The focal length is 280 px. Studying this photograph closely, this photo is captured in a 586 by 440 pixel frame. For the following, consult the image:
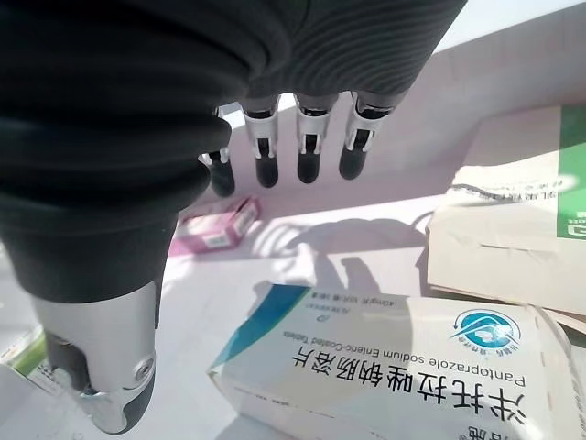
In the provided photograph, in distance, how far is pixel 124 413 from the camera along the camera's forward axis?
6.5 cm

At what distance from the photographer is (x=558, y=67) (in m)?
0.23

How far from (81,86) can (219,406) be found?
143mm

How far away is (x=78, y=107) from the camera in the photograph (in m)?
0.04

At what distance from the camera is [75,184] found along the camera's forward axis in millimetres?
39

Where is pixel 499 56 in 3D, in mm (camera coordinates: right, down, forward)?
(182, -144, 240)

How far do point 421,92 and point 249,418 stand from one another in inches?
11.83

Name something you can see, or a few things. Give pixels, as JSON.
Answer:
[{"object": "brown carton", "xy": [513, 228]}]

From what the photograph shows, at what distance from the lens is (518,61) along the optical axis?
0.24 m

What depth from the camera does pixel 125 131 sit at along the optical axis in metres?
0.04

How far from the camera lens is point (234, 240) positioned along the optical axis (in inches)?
9.59

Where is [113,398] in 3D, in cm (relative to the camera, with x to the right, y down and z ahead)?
(-3.8, 3.8, 6.1)

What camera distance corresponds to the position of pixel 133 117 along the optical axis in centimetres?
4.0
